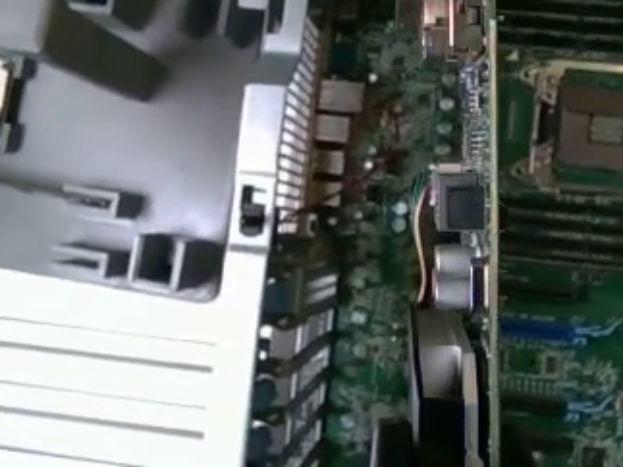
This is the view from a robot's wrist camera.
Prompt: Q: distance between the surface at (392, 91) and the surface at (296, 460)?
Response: Looks like 20.7 cm.

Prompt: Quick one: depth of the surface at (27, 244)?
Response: The camera is 49.7 cm from the surface at (27, 244).

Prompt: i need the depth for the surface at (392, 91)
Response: Depth: 43.8 cm.

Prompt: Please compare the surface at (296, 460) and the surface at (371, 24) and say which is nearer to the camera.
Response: The surface at (296, 460) is closest.

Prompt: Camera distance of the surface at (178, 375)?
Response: It's about 48.7 cm away.

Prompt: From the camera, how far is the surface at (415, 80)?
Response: Roughly 43.5 cm.

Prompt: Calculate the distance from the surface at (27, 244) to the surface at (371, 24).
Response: Close to 25.4 cm.

